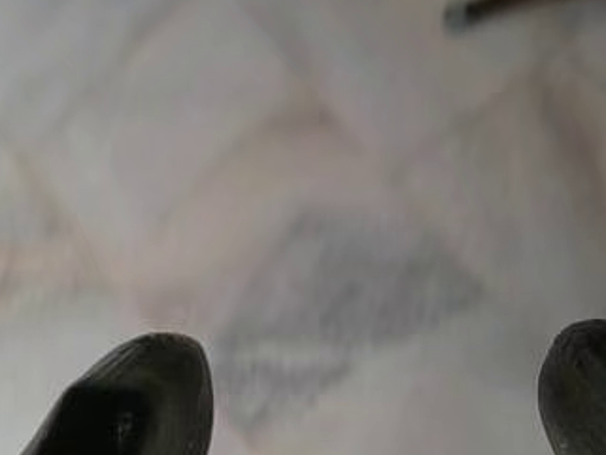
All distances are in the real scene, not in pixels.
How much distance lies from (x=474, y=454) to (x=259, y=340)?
0.212m

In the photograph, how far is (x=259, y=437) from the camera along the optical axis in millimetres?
664

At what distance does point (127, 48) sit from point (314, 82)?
19.5 centimetres

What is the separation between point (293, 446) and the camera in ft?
2.158

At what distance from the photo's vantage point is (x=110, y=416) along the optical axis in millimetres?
71

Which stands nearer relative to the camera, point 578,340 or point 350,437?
point 578,340

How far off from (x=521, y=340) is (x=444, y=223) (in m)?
0.124

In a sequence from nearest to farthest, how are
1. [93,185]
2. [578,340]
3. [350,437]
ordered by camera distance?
[578,340] < [350,437] < [93,185]

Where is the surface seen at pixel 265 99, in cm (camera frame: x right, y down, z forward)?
(-3.5, -12.1, 75.4)

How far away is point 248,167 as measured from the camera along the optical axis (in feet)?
2.400

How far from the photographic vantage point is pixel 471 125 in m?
0.724

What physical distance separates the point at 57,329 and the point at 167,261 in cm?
11.8

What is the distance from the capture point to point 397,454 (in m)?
0.646

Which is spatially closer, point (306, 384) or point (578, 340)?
point (578, 340)

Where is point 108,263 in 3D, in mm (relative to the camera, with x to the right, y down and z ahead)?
(-179, 35, 720)

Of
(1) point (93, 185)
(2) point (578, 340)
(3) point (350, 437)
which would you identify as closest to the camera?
(2) point (578, 340)

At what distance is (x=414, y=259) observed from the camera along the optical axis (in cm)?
68.8

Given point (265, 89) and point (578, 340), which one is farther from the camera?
point (265, 89)

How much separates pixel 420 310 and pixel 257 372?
0.505ft

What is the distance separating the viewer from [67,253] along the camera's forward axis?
2.388 feet

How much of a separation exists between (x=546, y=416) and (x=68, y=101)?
74.4 cm

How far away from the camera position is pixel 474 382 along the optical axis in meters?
0.654

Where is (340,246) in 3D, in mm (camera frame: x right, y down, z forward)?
(35, 18, 699)
